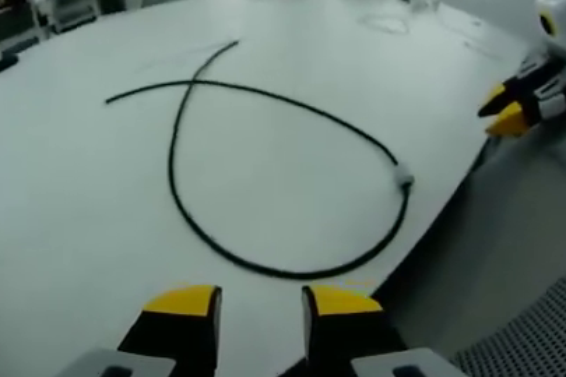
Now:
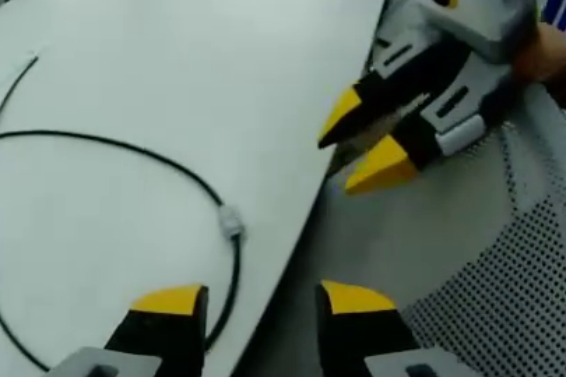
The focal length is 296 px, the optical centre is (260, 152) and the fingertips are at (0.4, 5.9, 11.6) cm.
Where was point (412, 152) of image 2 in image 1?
[525, 110]
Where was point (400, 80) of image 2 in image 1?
[527, 80]
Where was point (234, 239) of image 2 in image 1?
[404, 186]
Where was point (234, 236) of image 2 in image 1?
[405, 184]
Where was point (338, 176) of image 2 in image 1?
[480, 169]
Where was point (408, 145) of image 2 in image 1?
[523, 106]
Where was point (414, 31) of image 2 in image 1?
[538, 56]
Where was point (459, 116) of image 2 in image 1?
[551, 93]
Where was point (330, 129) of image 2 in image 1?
[486, 104]
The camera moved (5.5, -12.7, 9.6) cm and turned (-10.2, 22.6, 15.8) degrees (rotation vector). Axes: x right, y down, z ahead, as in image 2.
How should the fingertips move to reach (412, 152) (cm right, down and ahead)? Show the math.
In image 1: (525, 110)
Lens distortion: too large to triangulate
Depth ≈ 15.3 cm
Right of the camera ≈ 8.7 cm
Down from the camera ≈ 0.0 cm
Offset = (right, down, depth) - fingertips = (8.7, 0.0, 15.3) - (0.4, 5.9, 11.6) = (8.3, -5.9, 3.7) cm
Between the fingers? no
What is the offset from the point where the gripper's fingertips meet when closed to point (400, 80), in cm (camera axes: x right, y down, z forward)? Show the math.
In image 1: (527, 80)
Lens distortion: too large to triangulate
Depth ≈ 18.1 cm
Right of the camera ≈ 9.5 cm
Down from the camera ≈ -4.9 cm
Offset = (right, down, depth) - fingertips = (9.5, -4.9, 18.1) - (0.4, 5.9, 11.6) = (9.1, -10.8, 6.5) cm
Between the fingers? no
